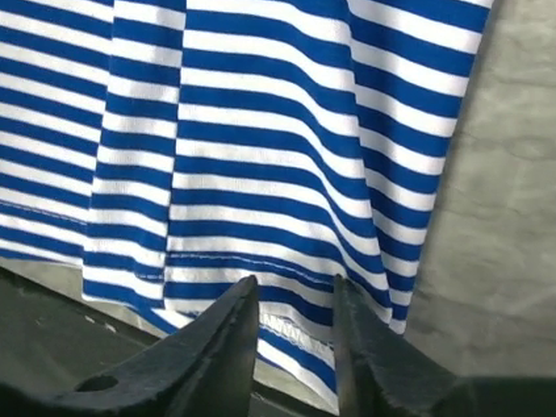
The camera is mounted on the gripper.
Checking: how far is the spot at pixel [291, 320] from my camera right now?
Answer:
15.6 centimeters.
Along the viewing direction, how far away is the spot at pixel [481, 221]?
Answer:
12.7 centimeters.
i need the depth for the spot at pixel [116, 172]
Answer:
17.0 centimeters.
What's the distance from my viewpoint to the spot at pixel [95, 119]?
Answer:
17.6 centimeters.
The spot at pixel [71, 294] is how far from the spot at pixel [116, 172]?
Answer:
7.5 centimeters.
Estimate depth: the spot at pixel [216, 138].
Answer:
15.0 centimeters.
